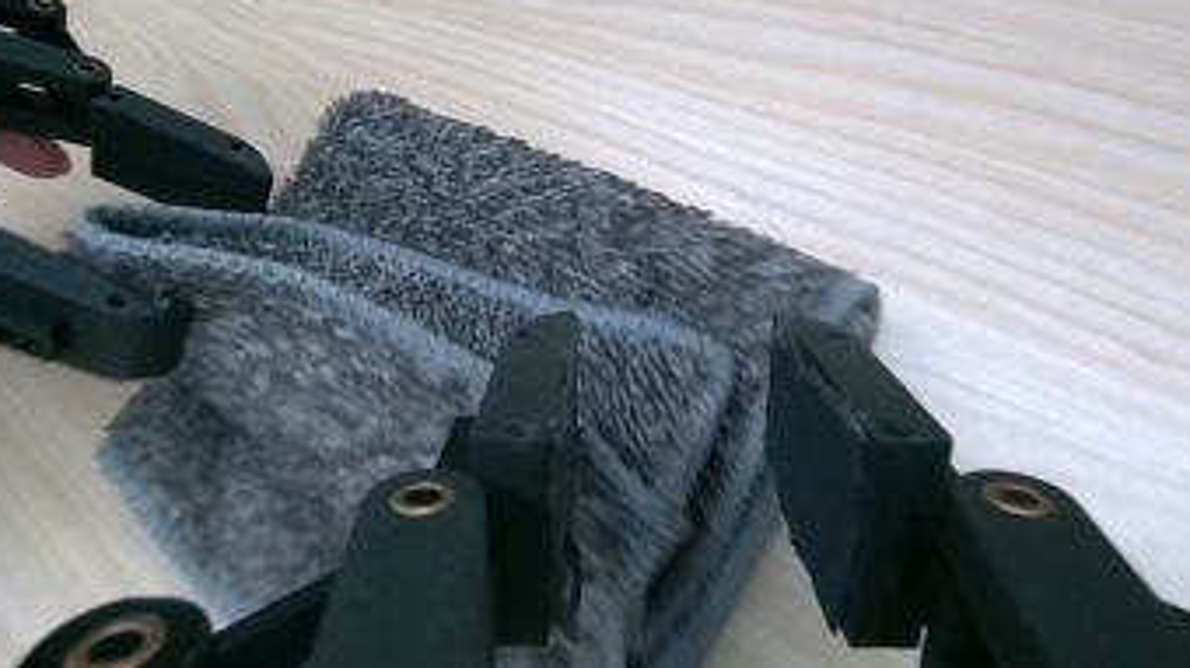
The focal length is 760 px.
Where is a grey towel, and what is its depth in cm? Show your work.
Pixel: (442, 236)
Edges: (74, 235), (760, 544)
Span in pixels = √((760 - 74)² + (544 - 235)²) = 752 px
True span ≈ 16.4 cm
Depth = focal length · true span / span in pixels = 760 · 16.4 / 752 = 16.6 cm
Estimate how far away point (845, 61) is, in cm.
21.8
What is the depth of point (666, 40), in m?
0.239
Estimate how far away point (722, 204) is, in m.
0.200
